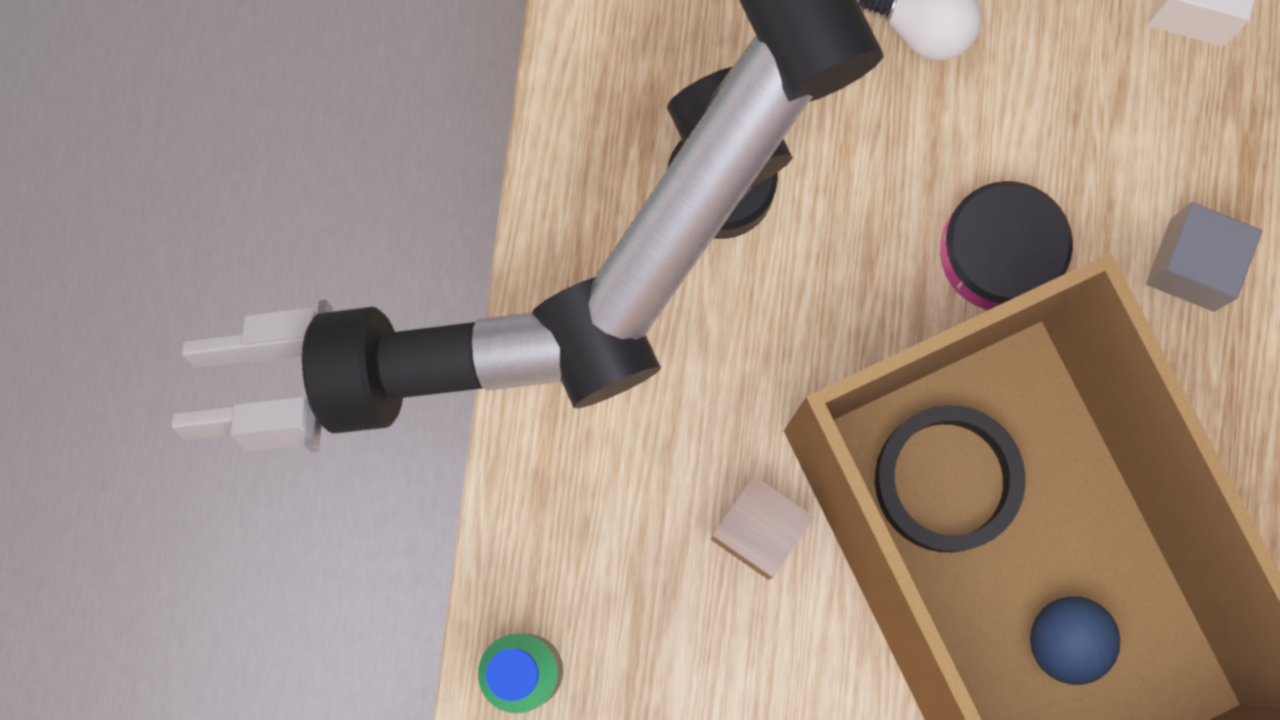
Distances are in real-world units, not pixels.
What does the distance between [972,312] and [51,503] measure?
3.711 feet

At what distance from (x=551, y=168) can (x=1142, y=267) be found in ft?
1.354

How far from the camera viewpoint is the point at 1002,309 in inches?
40.35

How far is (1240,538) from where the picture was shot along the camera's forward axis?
3.323ft

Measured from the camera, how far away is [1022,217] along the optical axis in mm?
1172

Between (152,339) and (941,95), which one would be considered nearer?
(941,95)

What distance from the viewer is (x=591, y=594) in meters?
1.168

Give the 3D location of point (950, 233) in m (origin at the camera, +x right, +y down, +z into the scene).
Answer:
(0.208, -0.085, 1.172)

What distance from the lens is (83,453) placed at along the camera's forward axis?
190.8 centimetres

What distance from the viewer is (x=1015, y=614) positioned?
1162mm

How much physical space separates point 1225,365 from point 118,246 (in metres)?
1.241

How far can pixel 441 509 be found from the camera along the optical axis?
189.8 centimetres

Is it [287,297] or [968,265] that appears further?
[287,297]

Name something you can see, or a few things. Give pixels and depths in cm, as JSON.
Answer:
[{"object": "ball", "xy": [1075, 640], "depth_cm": 110.4}]

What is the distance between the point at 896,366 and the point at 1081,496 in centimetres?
23.1

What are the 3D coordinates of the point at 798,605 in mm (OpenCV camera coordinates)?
(106, 164, 1166)

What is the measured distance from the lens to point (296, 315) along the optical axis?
3.565ft

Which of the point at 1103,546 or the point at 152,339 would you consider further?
the point at 152,339
